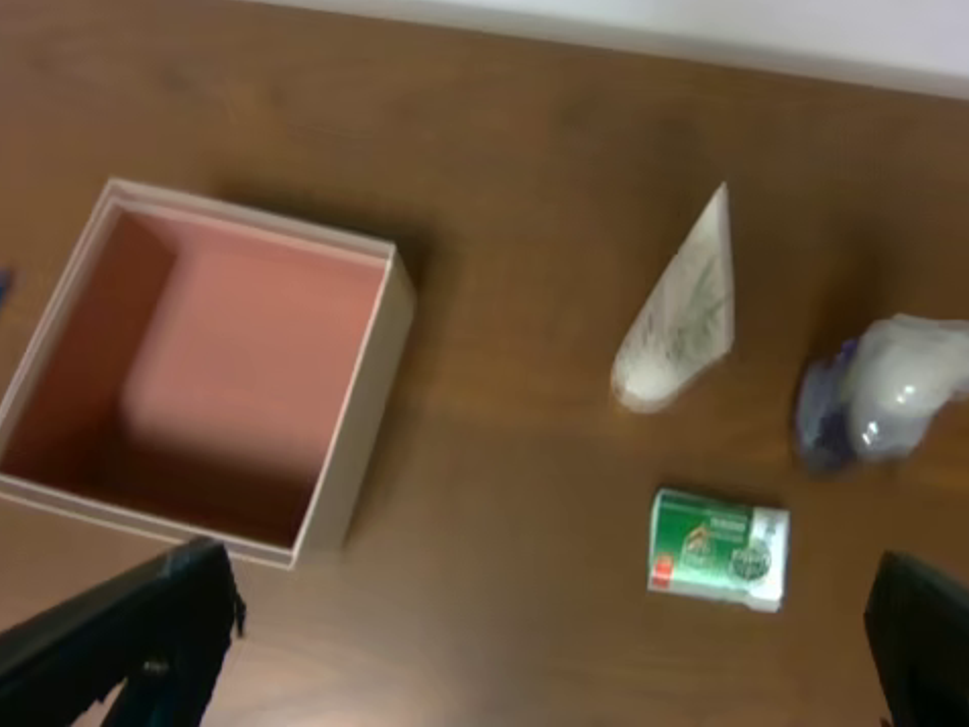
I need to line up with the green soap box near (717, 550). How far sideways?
The lateral shift required before the jaws line up with the green soap box near (717, 550) is 11.1 centimetres to the right.

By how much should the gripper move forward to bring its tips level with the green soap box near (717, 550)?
Measured along the approach axis, the fingertips are short of the green soap box near (717, 550) by 26.3 centimetres.

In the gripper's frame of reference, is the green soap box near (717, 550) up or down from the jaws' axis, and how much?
The up/down offset of the green soap box near (717, 550) from the tool axis, in the gripper's frame, is 21.8 centimetres down.

